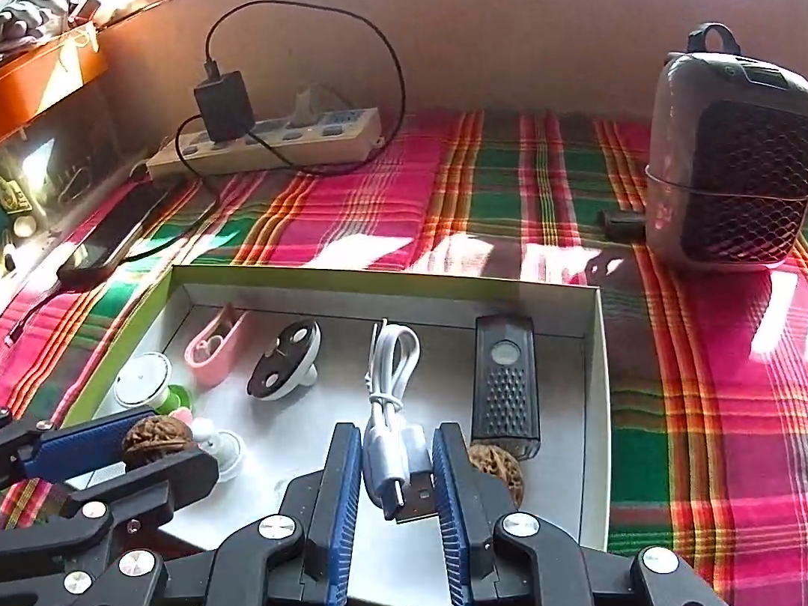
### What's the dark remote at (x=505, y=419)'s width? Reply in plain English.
Measured across, the dark remote at (x=505, y=419) comes to 1.0 inches.

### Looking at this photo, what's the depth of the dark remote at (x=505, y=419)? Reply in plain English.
From where the picture was taken, the dark remote at (x=505, y=419) is about 6.8 inches away.

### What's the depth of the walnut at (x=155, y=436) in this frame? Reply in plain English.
Relative to the camera, the walnut at (x=155, y=436) sits at a depth of 5.5 inches.

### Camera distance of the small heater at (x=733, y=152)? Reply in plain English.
The range from the camera to the small heater at (x=733, y=152) is 7.0 inches.

